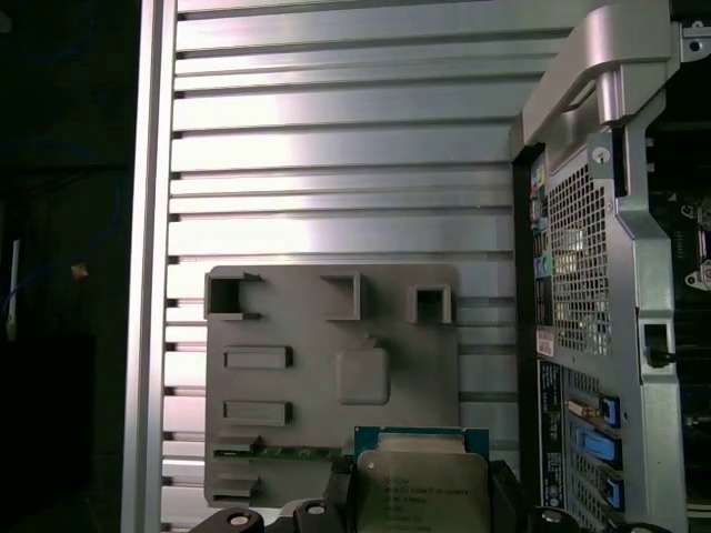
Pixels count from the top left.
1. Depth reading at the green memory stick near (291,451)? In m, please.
0.368 m or so.
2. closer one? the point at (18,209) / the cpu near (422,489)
The nearer one is the cpu near (422,489).
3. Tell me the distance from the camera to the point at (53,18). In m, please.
It's about 1.421 m away.
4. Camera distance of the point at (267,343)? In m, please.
That's 0.379 m.
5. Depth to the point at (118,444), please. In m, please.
It's 1.312 m away.
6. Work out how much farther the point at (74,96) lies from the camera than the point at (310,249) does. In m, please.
Roughly 1.001 m.
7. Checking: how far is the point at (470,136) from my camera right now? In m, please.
The depth is 0.383 m.
